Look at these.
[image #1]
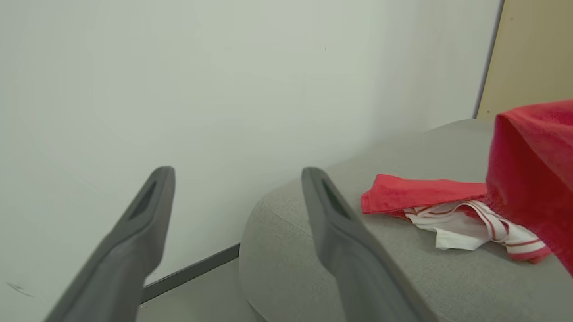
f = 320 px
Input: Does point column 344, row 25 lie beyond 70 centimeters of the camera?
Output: yes
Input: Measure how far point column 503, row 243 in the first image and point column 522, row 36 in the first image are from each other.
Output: My estimate is 139.7 centimeters.
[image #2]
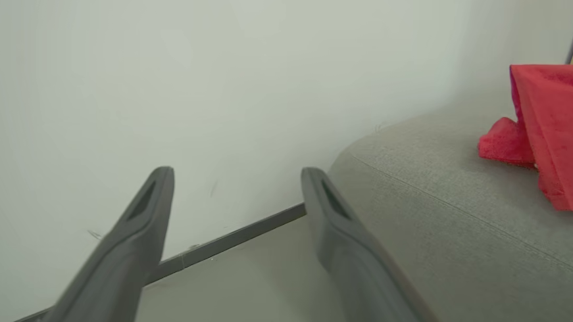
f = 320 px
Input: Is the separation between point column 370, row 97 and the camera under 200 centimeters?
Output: yes
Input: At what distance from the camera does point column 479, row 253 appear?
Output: Around 43.9 centimeters.
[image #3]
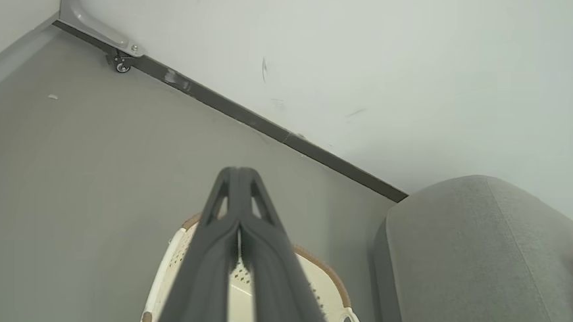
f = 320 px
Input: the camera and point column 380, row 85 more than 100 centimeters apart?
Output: no
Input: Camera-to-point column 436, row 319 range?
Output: That's 58.5 centimeters.
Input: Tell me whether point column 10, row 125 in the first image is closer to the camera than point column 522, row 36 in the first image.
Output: yes
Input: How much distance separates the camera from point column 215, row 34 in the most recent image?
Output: Depth: 75.4 centimeters.
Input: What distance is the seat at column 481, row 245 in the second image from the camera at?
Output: About 44.0 centimeters from the camera.
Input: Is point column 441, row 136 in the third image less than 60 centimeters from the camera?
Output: no
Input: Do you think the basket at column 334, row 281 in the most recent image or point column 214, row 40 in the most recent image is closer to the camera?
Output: The basket at column 334, row 281 in the most recent image.
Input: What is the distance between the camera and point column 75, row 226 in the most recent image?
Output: Looks like 52.1 centimeters.
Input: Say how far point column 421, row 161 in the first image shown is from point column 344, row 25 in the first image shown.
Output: Estimated: 48.5 centimeters.
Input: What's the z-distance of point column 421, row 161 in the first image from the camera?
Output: 82.5 centimeters, roughly.
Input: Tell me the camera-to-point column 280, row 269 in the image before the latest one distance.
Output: 80.9 centimeters.
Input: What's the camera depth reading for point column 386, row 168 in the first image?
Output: Approximately 78.0 centimeters.
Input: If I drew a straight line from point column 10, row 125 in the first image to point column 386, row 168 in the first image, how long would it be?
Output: Looks like 77.2 centimeters.
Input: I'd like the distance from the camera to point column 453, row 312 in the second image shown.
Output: Around 47.8 centimeters.
